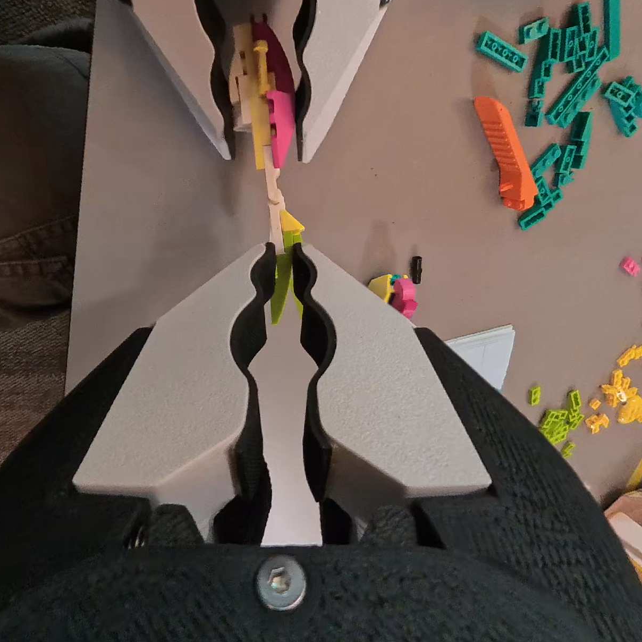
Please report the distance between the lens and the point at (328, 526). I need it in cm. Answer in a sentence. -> Along the camera's viewing axis, the point at (328, 526) is 31.7 centimeters out.
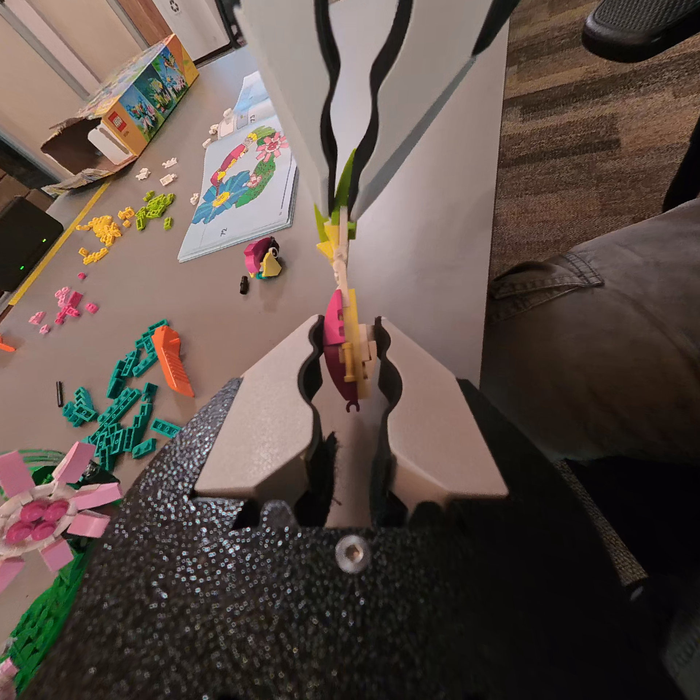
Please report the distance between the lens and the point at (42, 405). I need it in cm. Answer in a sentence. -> Along the camera's viewing axis, the point at (42, 405) is 26.5 centimeters out.
